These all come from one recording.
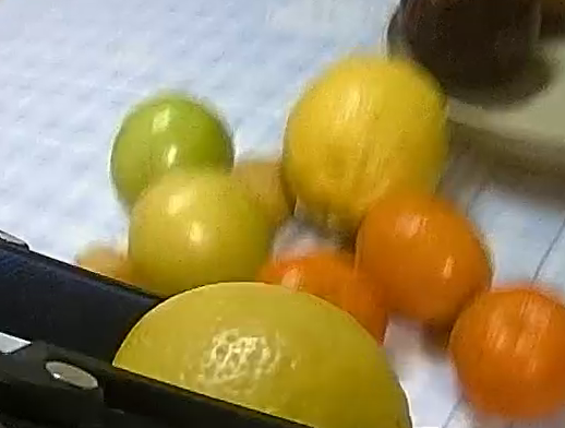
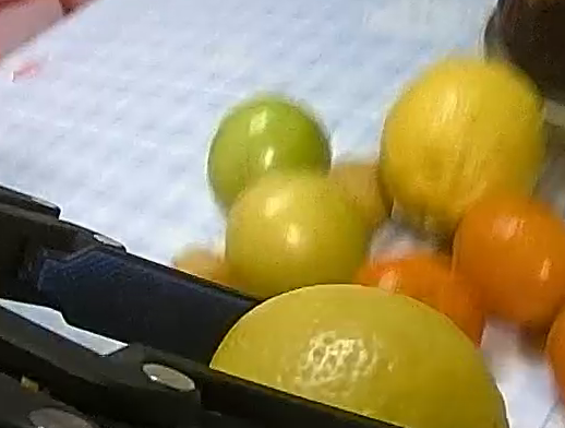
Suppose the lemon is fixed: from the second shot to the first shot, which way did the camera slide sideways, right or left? right
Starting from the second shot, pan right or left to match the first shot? right
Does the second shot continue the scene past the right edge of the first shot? no
